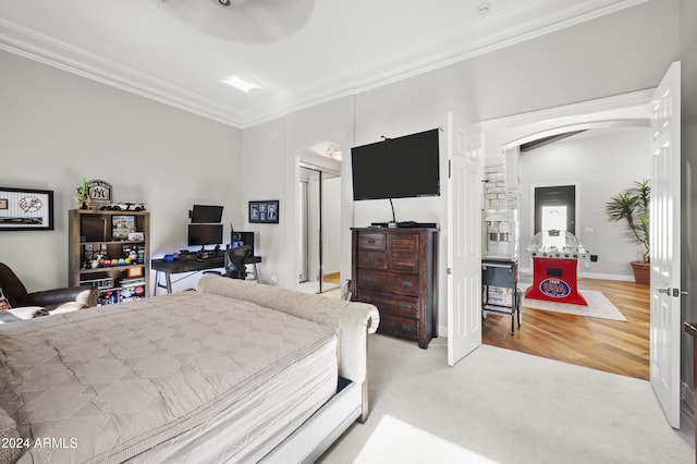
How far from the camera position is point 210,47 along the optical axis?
3369mm

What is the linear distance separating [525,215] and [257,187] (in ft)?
21.5

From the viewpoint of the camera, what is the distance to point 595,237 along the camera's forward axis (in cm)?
683

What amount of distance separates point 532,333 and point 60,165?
577 cm

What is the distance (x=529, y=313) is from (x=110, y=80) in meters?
6.42

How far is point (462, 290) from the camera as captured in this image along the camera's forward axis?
9.01ft

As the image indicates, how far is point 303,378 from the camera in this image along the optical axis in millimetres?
1412

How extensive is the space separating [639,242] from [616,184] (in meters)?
1.33

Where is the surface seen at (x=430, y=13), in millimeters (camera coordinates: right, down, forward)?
(787, -2090, 2822)

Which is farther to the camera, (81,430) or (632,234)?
(632,234)

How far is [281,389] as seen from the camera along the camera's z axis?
1.29m

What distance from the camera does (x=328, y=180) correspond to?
693cm

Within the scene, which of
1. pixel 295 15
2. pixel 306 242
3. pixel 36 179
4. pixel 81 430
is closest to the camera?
pixel 81 430

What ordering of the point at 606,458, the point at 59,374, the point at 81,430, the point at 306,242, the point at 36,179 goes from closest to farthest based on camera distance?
1. the point at 81,430
2. the point at 59,374
3. the point at 606,458
4. the point at 36,179
5. the point at 306,242

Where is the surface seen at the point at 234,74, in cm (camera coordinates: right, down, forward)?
(-154, -213, 400)

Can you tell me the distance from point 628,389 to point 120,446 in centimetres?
313

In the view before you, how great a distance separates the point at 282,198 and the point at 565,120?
3975mm

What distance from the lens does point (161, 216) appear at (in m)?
4.32

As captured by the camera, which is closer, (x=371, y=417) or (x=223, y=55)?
(x=371, y=417)

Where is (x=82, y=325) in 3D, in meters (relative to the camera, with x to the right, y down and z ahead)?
(-1.51, 0.53, 1.67)

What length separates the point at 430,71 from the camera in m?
3.42

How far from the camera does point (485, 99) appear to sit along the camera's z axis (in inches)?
121

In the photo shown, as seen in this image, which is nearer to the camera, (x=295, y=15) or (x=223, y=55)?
(x=295, y=15)
